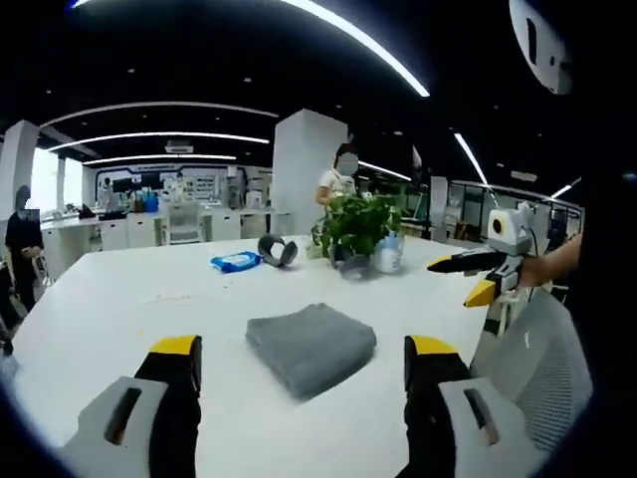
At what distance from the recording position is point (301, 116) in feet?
10.700

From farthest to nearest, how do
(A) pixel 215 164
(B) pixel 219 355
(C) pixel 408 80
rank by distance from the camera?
(A) pixel 215 164, (C) pixel 408 80, (B) pixel 219 355

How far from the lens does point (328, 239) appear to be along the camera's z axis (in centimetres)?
84.3

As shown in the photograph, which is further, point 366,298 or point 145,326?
point 366,298

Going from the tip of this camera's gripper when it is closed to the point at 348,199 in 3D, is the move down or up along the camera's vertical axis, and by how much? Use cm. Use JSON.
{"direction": "up", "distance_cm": 21.9}

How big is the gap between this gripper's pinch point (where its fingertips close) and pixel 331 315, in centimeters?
29.7

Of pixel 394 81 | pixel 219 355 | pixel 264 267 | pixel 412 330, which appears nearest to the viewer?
pixel 219 355

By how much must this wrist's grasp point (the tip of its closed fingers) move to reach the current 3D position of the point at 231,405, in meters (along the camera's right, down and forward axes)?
(-0.103, 0.167, 0.079)

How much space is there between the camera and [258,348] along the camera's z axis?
33.7 centimetres

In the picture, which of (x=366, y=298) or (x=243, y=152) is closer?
(x=366, y=298)

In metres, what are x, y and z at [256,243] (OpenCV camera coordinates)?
(-0.294, 0.006, 1.121)

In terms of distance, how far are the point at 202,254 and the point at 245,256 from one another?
237mm

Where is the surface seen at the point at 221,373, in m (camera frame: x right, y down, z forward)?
(-0.138, 0.204, 0.259)

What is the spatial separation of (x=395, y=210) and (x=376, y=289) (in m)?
0.374

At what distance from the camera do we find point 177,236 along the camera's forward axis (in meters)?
2.329

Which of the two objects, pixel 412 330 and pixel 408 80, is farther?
pixel 408 80

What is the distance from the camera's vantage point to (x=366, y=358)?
0.319 meters

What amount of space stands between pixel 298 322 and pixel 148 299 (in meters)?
0.406

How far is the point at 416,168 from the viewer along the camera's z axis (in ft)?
6.049

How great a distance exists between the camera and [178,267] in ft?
2.183

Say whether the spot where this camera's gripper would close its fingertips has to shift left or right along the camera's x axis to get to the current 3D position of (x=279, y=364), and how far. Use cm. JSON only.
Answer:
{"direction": "left", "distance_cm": 4.3}

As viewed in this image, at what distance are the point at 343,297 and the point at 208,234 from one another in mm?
2561

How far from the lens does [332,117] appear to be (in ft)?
11.780

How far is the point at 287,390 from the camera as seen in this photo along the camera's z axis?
247 mm

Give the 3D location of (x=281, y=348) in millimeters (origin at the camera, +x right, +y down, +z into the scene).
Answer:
(-45, 164, 296)

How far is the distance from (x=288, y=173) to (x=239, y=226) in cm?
145.3

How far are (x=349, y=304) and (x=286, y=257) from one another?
30.9 centimetres
